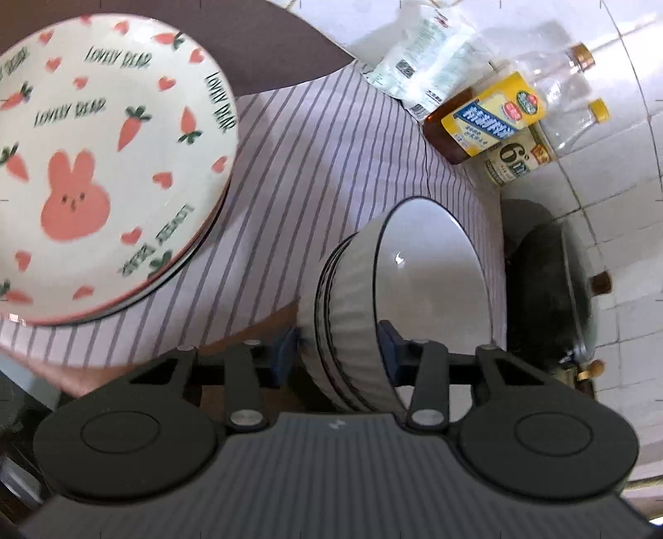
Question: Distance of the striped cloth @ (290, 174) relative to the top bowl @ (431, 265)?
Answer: 13.2 centimetres

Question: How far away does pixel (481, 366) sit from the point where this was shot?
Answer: 8.0 centimetres

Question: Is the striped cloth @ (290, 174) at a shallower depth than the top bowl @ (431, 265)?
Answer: No

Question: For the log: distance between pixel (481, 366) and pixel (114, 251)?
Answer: 16.3 centimetres

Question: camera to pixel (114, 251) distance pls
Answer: 12.5 centimetres

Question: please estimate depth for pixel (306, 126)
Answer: 26.1 centimetres

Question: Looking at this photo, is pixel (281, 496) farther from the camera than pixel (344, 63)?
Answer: No

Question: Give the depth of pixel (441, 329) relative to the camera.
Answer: 18.0 centimetres

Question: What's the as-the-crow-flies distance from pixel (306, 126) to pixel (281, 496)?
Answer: 27.5 centimetres

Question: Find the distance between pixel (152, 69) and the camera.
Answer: 15.0 centimetres

